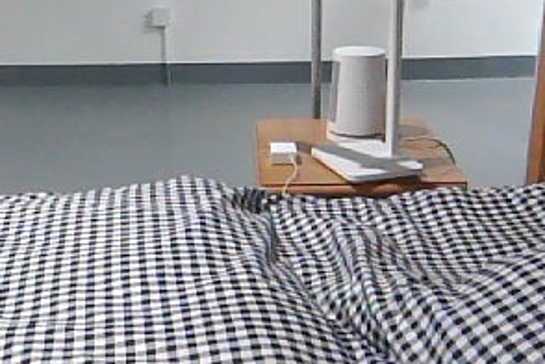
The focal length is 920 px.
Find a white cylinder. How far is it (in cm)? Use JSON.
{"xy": [358, 65], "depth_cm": 192.4}
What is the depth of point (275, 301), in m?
1.039
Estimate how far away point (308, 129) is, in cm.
207.4
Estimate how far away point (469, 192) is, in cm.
152.7
